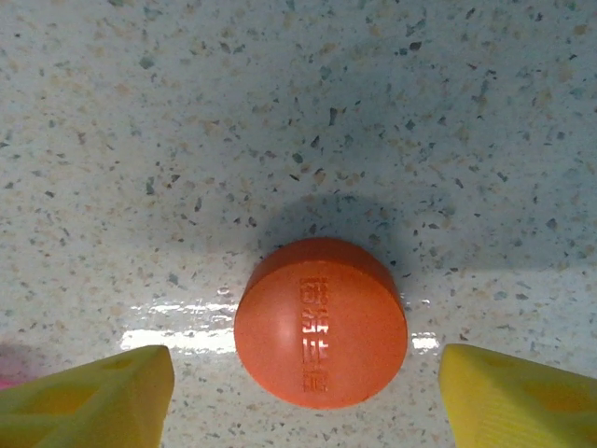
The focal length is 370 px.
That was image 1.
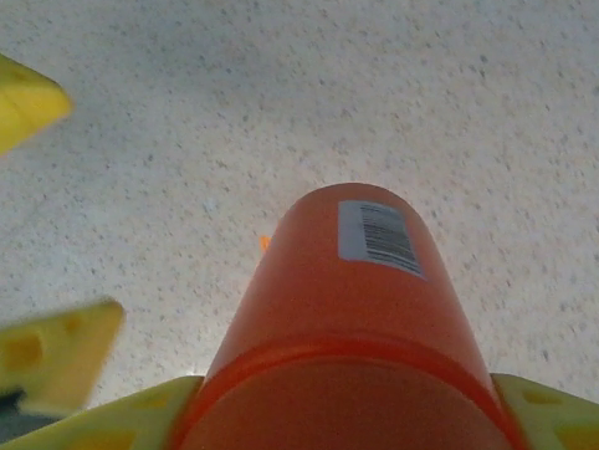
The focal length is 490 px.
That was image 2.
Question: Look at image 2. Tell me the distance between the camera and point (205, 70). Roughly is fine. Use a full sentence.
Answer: The camera is separated from point (205, 70) by 0.38 metres.

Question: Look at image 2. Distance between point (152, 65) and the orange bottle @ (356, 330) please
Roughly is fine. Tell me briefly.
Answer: Straight-line distance, point (152, 65) to the orange bottle @ (356, 330): 0.37 metres.

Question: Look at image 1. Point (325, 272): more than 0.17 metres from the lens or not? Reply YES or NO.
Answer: NO

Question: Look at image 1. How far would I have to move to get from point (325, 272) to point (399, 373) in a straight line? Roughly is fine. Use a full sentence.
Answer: The distance separating point (325, 272) and point (399, 373) is roughly 0.06 metres.

